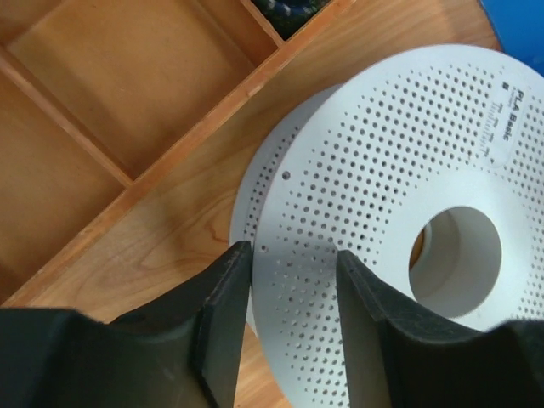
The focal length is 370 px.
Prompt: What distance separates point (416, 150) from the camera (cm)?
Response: 15.4 centimetres

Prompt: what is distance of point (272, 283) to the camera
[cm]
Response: 14.5 centimetres

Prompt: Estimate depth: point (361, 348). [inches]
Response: 3.3 inches

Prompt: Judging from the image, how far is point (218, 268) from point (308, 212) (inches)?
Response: 1.9 inches

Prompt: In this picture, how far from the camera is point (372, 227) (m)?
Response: 0.153 metres

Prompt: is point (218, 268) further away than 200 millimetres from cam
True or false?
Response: False

